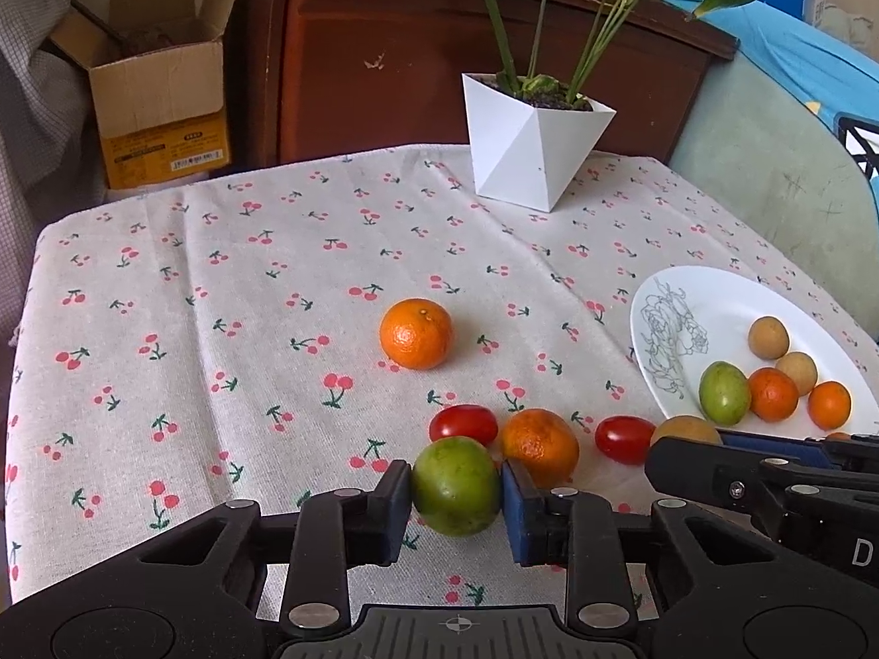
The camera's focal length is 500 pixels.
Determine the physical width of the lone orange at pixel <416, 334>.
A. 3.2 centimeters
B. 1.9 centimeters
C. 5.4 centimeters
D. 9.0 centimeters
A.
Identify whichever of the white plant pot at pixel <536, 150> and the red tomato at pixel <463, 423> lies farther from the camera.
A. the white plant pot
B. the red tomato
A.
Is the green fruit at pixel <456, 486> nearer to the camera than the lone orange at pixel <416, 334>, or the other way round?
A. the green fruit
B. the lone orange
A.
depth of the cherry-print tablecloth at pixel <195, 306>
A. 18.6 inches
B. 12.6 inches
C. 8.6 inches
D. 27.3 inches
C.
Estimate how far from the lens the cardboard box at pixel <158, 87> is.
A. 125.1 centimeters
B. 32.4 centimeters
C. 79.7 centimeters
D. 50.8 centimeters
B.
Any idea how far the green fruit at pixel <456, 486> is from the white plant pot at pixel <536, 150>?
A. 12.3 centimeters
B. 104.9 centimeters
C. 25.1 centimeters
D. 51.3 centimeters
C.
